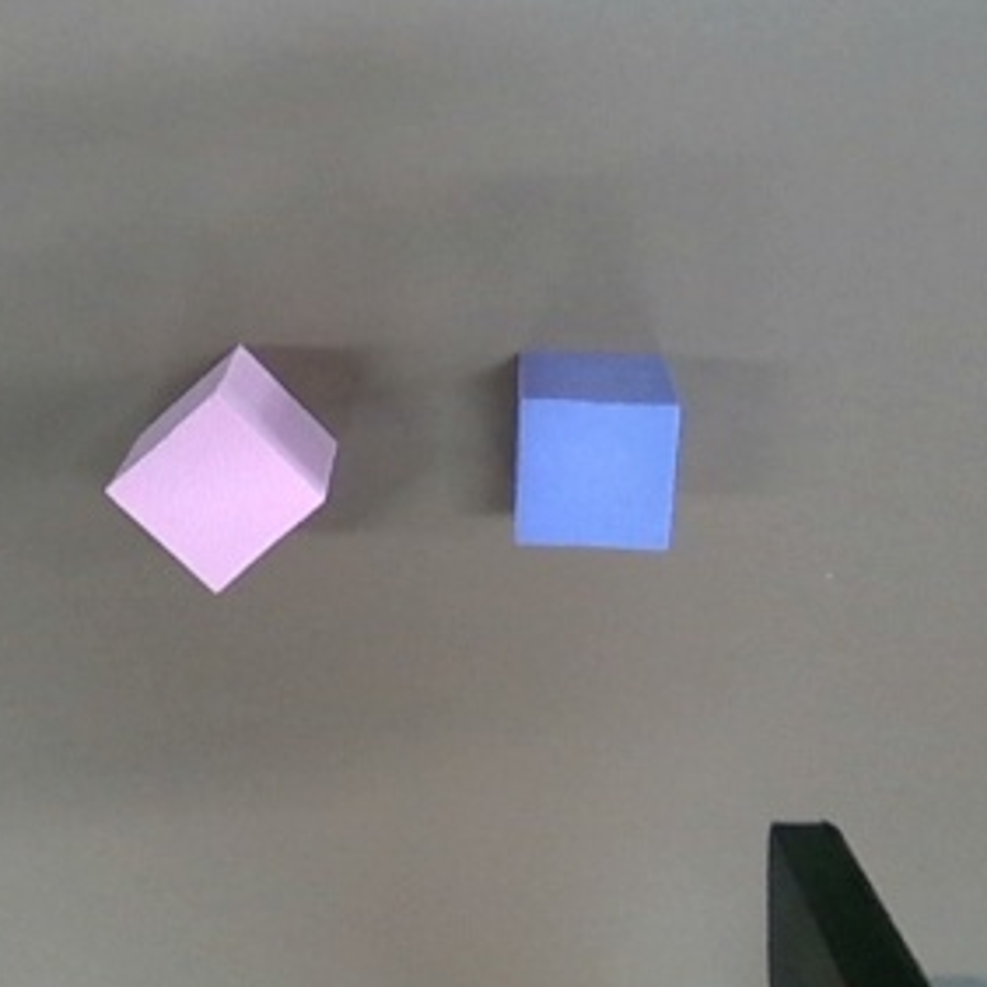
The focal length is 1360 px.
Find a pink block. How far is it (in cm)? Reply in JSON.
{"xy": [236, 460], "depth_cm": 51.0}
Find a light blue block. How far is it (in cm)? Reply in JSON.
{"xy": [596, 439], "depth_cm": 50.9}
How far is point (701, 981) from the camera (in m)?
0.656
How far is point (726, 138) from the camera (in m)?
0.531
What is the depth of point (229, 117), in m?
0.533
